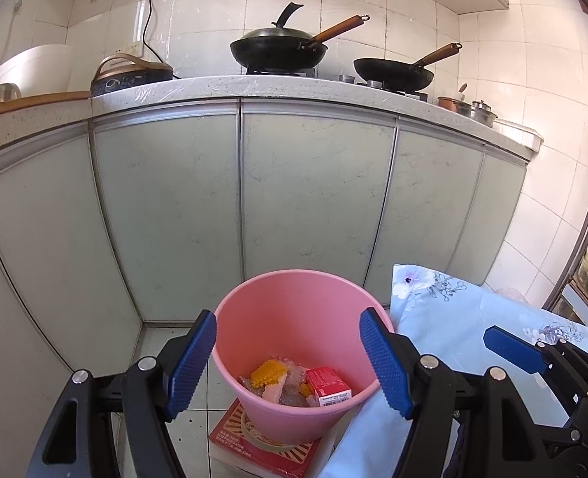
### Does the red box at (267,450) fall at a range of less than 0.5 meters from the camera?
Yes

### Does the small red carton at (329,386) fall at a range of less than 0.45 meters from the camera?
Yes

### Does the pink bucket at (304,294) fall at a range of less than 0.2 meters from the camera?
No

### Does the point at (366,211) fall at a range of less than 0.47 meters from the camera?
No

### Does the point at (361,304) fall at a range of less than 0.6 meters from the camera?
Yes

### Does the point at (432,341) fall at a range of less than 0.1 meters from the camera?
No

